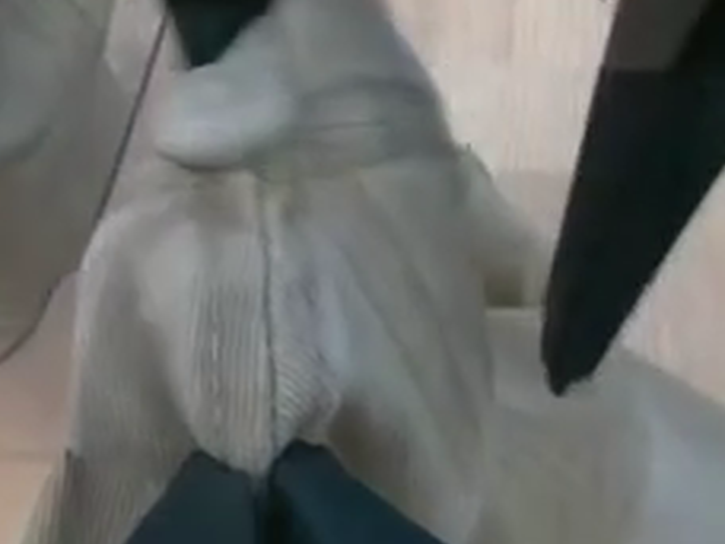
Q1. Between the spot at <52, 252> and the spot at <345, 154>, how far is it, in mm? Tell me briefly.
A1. The spot at <345, 154> and the spot at <52, 252> are 221 mm apart.

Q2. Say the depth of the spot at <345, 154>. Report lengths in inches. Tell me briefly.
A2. The camera is separated from the spot at <345, 154> by 4.7 in.

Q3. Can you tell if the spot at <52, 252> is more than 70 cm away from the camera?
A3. no

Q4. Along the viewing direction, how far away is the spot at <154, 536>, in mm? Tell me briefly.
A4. The z-distance from the camera to the spot at <154, 536> is 80 mm.

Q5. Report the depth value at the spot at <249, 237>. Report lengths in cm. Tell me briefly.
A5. The spot at <249, 237> lies at roughly 10.7 cm from the camera.

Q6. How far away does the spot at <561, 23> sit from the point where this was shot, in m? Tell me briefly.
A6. The camera sees the spot at <561, 23> at a depth of 0.466 m.

